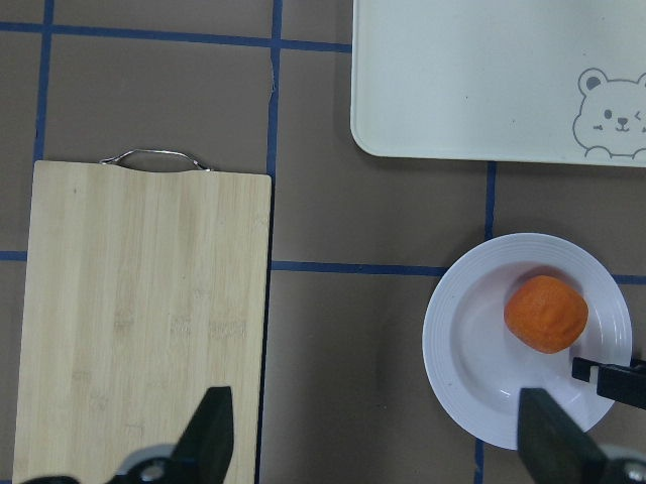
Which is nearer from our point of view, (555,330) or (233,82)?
(555,330)

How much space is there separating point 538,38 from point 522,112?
8.6cm

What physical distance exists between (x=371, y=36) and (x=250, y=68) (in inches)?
5.36

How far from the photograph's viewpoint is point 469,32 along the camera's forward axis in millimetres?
518

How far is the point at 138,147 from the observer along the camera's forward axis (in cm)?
49.5

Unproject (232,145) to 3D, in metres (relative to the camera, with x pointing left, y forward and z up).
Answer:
(0.099, 0.501, 0.105)

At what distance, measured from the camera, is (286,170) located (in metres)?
0.503

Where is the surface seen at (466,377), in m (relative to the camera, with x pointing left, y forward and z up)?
(-0.148, 0.492, -0.141)

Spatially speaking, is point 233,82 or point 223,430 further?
point 233,82

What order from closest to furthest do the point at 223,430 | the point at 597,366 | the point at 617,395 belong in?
1. the point at 223,430
2. the point at 617,395
3. the point at 597,366

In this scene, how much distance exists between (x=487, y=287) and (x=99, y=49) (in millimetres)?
483

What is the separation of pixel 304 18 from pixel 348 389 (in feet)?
1.329

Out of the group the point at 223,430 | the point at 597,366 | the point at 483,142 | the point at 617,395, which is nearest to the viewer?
the point at 223,430

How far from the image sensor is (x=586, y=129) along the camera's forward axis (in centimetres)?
52.3

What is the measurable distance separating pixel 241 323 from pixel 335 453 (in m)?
0.172

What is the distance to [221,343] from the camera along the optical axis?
1.589 ft

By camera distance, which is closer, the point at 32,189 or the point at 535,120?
the point at 32,189

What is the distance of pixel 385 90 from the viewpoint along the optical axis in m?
0.510

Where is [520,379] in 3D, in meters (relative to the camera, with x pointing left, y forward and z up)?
(-0.212, 0.509, -0.148)

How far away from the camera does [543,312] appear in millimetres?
463

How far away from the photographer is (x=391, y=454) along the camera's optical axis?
50.3cm

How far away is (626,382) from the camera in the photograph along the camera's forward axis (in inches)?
15.96

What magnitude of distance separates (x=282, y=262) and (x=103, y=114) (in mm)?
245
